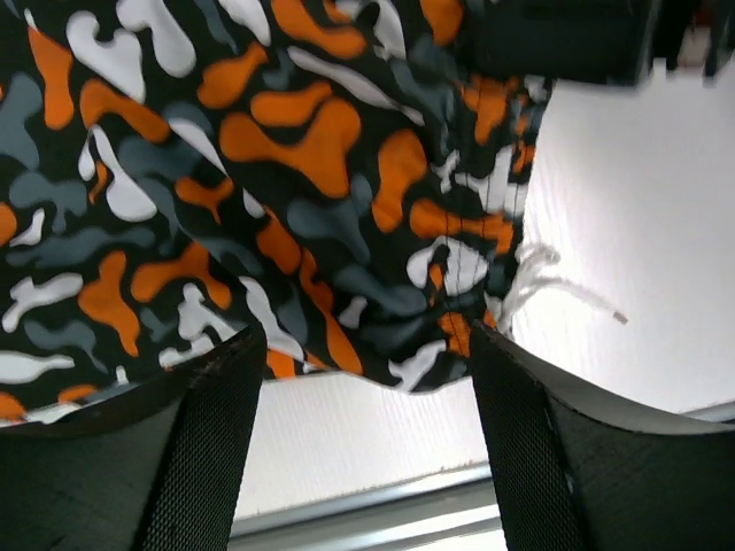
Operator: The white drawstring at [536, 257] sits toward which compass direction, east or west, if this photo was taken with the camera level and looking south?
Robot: West
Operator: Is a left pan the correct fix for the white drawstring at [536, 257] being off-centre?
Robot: No
